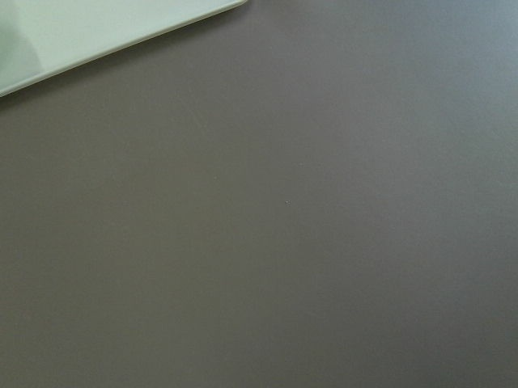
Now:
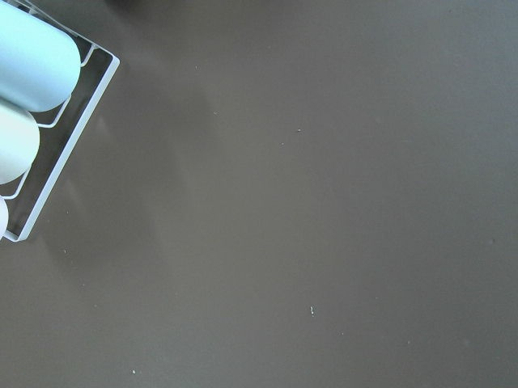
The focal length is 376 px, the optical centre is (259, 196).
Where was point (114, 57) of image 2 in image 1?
out of view
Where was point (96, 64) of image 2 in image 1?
out of view
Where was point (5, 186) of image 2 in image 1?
out of view
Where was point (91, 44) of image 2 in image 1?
out of view
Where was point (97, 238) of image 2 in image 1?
out of view
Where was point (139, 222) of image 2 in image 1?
out of view
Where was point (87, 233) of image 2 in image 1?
out of view
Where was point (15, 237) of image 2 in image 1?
out of view
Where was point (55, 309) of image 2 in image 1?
out of view
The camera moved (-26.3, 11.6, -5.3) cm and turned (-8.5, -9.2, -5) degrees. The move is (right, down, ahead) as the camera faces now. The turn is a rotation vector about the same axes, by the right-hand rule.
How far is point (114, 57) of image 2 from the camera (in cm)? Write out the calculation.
Same point in image 1: out of view, so can't triangulate
Depth ≈ 39.5 cm
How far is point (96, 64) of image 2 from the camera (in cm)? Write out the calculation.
Same point in image 1: out of view, so can't triangulate
Depth ≈ 39.7 cm
